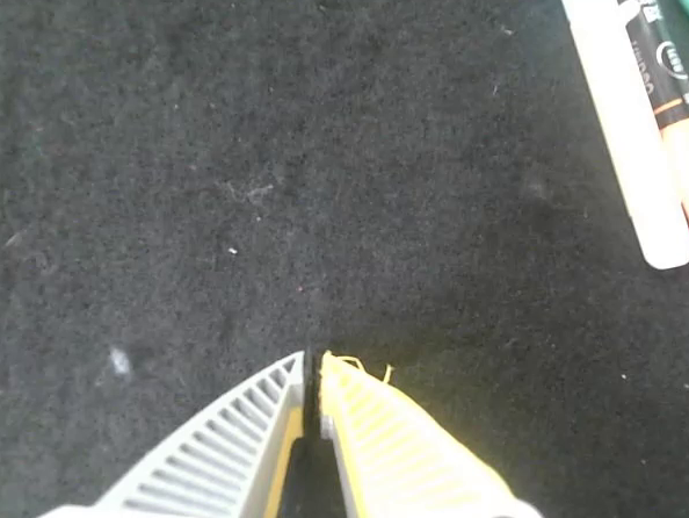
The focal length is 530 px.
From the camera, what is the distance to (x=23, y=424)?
119 millimetres

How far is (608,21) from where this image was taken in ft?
0.52

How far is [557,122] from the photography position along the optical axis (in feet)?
0.51

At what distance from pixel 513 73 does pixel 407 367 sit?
9.2cm

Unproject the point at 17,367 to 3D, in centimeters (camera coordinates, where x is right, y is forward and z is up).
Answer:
(-7.5, 12.1, -2.5)

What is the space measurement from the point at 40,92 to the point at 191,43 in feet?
0.14

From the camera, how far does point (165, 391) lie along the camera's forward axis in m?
0.12

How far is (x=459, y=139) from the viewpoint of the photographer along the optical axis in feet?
0.50

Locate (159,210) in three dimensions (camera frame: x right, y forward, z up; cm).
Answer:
(-4.5, 12.9, 1.2)

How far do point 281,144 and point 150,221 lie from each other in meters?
0.04

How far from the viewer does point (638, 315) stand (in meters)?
0.15

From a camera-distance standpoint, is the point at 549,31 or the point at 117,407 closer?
the point at 117,407

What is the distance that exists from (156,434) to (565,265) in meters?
0.12

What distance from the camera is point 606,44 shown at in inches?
6.19

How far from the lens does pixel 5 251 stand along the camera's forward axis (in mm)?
125

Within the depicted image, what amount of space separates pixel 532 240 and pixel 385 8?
3.17 inches

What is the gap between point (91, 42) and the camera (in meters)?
0.14

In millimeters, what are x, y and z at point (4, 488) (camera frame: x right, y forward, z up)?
(-77, 118, -52)

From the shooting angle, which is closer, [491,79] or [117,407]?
[117,407]

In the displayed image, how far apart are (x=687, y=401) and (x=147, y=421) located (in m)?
0.13
